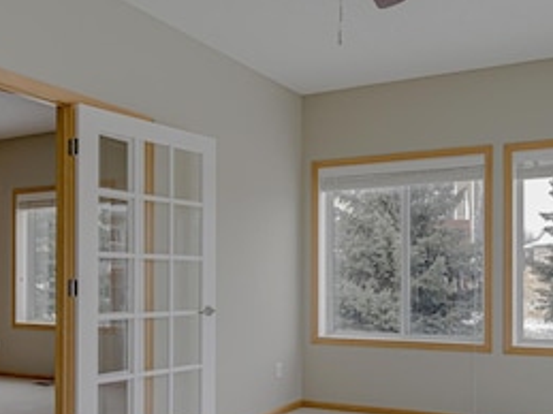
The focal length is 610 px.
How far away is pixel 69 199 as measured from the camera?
3.58 metres

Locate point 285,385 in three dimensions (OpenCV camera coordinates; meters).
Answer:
(0.09, 1.51, 5.08)

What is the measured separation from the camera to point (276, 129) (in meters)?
5.27

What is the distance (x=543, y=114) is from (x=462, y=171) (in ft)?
2.44

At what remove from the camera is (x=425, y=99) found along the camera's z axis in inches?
195

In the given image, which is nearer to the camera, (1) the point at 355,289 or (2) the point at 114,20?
(2) the point at 114,20

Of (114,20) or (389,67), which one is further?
(389,67)

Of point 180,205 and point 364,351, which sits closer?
point 180,205

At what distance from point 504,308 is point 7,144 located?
6.35m

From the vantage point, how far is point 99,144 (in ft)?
12.2

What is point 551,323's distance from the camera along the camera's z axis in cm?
423

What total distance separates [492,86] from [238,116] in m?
1.96

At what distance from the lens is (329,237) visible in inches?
214

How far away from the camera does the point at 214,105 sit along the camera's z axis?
4643 mm

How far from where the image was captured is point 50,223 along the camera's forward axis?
7854 millimetres

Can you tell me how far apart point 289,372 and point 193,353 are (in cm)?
130

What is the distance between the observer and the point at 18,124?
24.6 ft

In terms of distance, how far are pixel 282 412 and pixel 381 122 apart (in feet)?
8.42

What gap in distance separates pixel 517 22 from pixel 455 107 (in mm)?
1036

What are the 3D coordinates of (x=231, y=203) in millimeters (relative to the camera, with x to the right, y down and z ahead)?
(-295, -5, 4694)

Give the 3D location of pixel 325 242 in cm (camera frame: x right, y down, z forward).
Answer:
(46, 32, 542)
